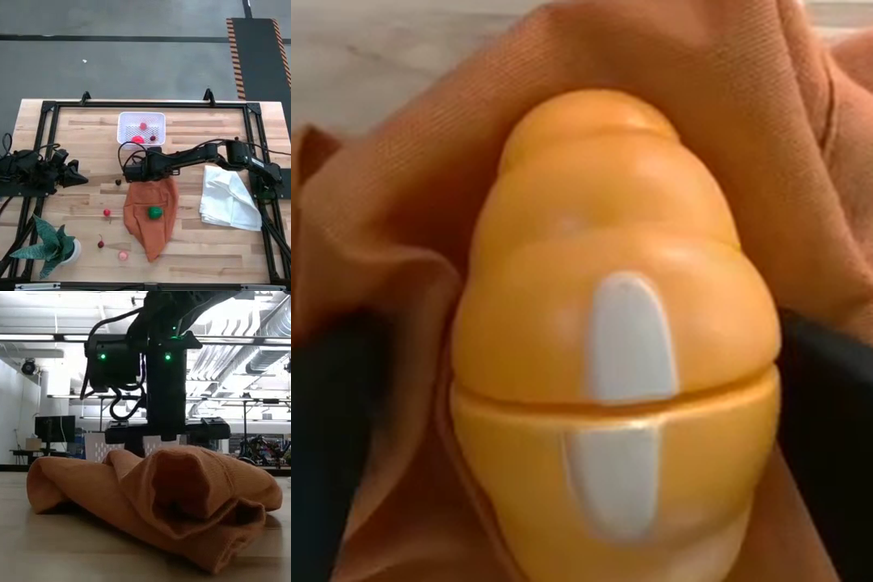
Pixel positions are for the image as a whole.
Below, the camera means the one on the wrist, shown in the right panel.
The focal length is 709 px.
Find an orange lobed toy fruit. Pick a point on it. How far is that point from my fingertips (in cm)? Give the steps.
Where the fingertips would meet: pixel (581, 337), depth ≈ 10.9 cm
Orange lobed toy fruit: pixel (611, 337), depth ≈ 7.6 cm
Forward = object depth - fingertip depth = 7.6 - 10.9 = -3.3 cm
Right of the fingertips ≈ 0.0 cm
Down from the fingertips ≈ -0.5 cm
Total distance = √(forward² + right² + down²) = √((-3.3)² + 0.0² + (-0.5)²) = 3.3 cm
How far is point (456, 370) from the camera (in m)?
0.09
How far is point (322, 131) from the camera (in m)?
0.11
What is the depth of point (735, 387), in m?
0.08
